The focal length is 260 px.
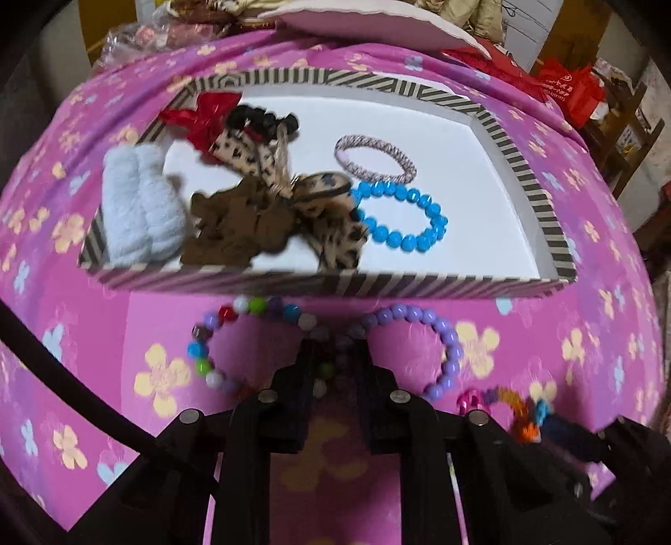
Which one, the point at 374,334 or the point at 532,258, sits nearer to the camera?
the point at 374,334

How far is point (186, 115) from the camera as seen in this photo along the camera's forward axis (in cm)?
16.0

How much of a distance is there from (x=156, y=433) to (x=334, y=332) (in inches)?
4.73

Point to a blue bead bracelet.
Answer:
[399, 218]

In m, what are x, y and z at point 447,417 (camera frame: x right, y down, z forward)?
(0.037, 0.046, 0.072)

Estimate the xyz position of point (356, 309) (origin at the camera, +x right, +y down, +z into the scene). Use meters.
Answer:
(0.011, 0.015, 0.141)

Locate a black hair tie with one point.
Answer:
(260,120)

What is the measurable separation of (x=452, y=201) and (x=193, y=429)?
210 mm

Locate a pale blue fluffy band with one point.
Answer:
(139, 206)

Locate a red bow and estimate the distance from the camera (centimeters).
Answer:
(206, 118), 16.7 centimeters

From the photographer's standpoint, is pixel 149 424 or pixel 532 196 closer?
pixel 149 424

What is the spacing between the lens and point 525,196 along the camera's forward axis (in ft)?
0.583

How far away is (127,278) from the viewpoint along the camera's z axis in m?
0.108

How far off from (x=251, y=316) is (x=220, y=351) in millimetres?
26

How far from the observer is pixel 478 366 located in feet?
0.444

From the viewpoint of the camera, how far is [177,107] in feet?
0.558

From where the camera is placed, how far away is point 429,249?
0.159 metres

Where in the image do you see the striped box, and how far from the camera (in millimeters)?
(319, 285), 119 millimeters

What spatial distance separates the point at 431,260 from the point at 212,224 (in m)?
0.132

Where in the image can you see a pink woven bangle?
[375,159]

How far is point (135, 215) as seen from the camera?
10.0cm

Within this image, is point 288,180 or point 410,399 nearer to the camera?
point 410,399

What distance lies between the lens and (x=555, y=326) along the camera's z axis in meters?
0.152
